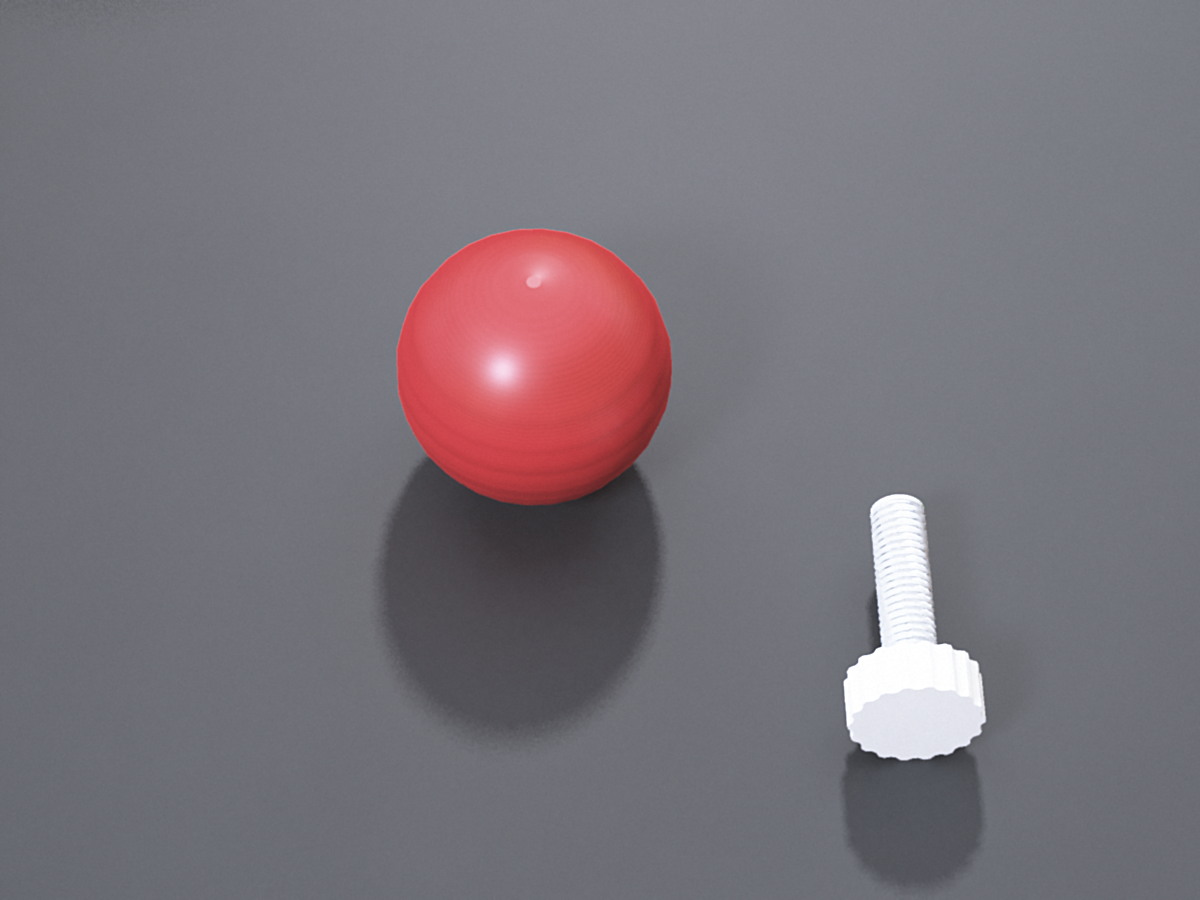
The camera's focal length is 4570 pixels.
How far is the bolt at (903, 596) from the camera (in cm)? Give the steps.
True size ≈ 3.9 cm
Endpoints: (893, 495), (920, 757)
Size in pixels = √((920 - 893)² + (757 - 495)²) = 263 px
Depth = focal length × true size / size in pixels = 4570 × 3.9 / 263 = 67.8 cm
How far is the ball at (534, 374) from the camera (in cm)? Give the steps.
True size ≈ 3.9 cm
Endpoints: (534, 229), (534, 504)
Size in pixels = 504 - 229 = 275 px
Depth = focal length × true size / size in pixels = 4570 × 3.9 / 275 = 64.8 cm
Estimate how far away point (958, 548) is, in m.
0.666
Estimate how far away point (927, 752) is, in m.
0.643
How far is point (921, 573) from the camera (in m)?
0.648
